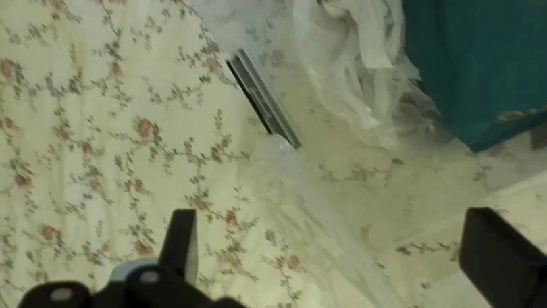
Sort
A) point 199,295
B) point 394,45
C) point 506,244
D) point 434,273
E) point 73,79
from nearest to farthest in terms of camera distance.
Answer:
point 199,295 < point 506,244 < point 394,45 < point 434,273 < point 73,79

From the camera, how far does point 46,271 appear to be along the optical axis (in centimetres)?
104.4

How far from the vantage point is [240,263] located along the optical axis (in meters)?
0.845

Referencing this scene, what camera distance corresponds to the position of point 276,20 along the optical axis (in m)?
0.721

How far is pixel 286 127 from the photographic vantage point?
20.54 inches

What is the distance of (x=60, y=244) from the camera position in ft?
3.303

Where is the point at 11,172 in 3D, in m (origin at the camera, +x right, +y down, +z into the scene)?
(-0.553, 0.039, 1.011)

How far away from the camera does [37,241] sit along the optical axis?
1.030m

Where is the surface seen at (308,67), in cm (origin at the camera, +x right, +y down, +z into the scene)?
(3.7, -9.1, 53.3)

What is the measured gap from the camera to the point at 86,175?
3.069 ft

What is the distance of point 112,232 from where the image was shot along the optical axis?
0.945 meters

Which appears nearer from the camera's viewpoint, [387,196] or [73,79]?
[387,196]

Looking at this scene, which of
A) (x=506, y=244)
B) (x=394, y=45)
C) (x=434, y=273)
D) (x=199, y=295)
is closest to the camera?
(x=199, y=295)

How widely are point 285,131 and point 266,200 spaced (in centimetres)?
29.4

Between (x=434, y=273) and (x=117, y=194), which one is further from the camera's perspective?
(x=117, y=194)

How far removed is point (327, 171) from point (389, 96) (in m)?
0.255

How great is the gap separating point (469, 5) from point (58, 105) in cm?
76.6

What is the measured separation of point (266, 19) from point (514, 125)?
1.228 ft

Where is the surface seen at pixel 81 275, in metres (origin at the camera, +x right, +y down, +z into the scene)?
(-0.401, 0.255, 1.004)

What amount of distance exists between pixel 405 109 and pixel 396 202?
207 millimetres

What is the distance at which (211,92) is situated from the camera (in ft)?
2.601

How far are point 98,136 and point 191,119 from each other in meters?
0.209

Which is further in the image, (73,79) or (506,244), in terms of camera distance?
(73,79)
